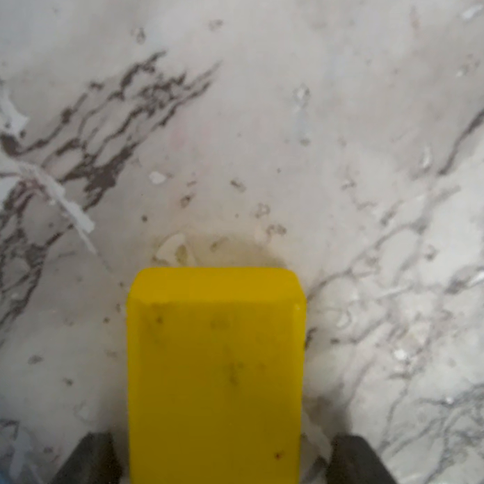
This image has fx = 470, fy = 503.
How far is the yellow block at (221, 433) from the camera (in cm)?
7.8
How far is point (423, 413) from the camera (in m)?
0.097
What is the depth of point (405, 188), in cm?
8.8
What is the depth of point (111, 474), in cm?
9.5
